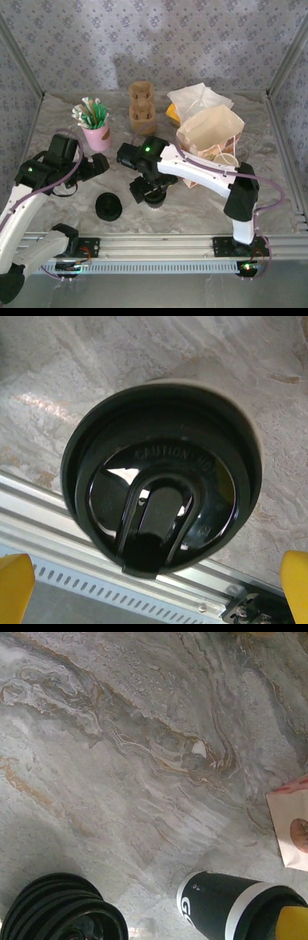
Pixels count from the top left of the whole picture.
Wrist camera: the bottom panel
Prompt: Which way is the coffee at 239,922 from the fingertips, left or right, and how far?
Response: right 9.5 cm

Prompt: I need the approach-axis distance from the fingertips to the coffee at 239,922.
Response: 11.4 cm

